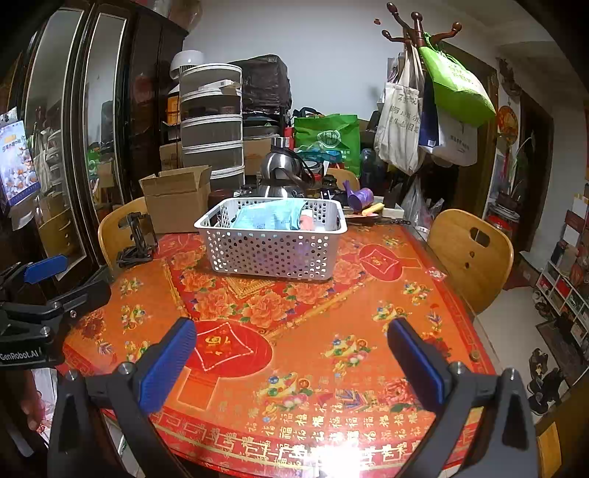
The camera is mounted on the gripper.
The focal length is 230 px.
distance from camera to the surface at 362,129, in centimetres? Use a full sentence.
Looking through the camera, the surface at 362,129 is about 130.1 cm away.
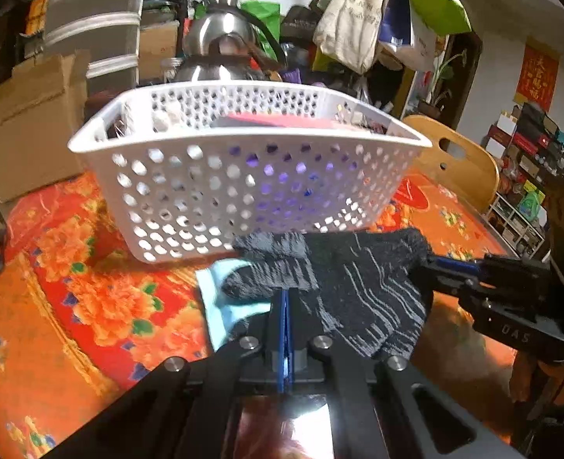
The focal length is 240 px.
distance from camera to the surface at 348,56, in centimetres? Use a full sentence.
Looking through the camera, the surface at 348,56 is about 65.1 cm away.
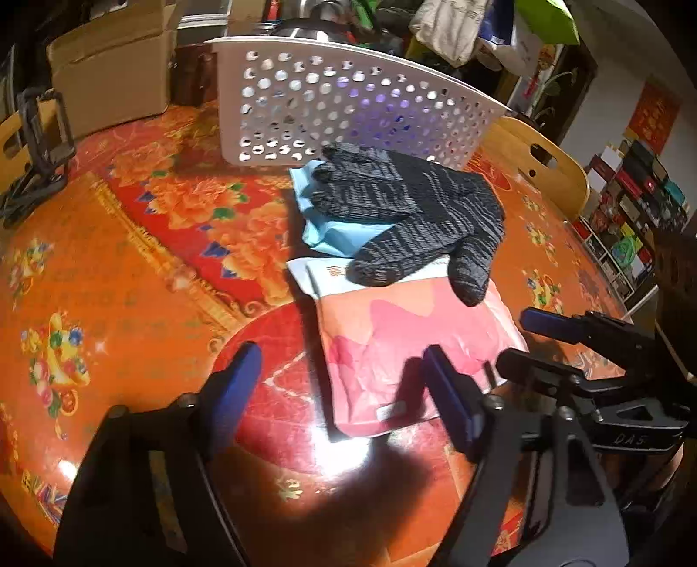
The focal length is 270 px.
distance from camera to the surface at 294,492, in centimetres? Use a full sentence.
Looking through the camera, the surface at 294,492 is about 9.1 cm away.
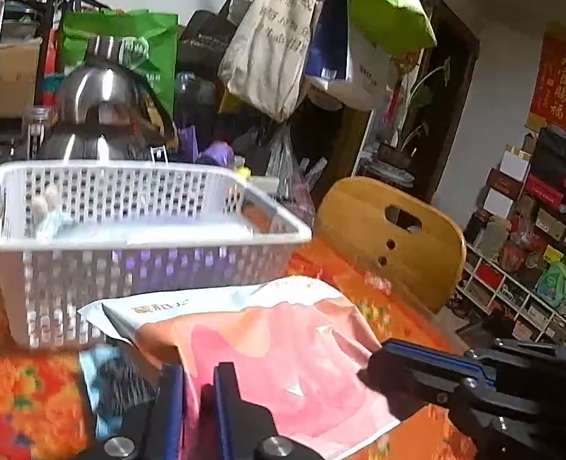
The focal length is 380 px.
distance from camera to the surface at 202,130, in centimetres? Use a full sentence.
Looking through the camera, the surface at 202,130 is about 127.4 cm away.
